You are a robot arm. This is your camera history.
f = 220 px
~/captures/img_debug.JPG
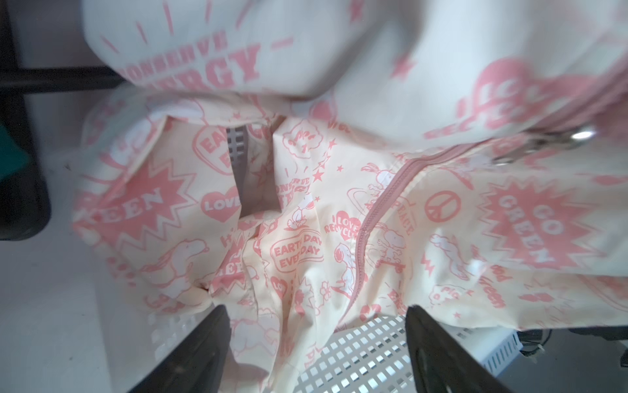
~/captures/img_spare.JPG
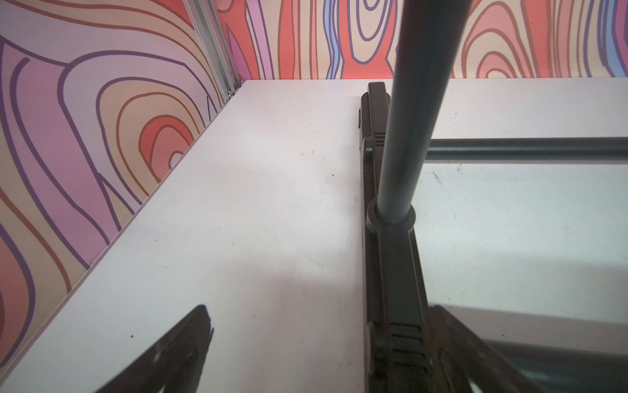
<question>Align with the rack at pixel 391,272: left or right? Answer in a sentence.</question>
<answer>In this image, the rack at pixel 391,272 sits on the gripper's right.</answer>
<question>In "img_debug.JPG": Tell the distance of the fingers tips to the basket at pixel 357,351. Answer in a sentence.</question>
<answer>Measured from the fingertips, the basket at pixel 357,351 is 22.5 cm away.</answer>
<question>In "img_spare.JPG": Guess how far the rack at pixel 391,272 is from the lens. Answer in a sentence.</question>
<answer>The rack at pixel 391,272 sits 13.4 cm from the camera.</answer>
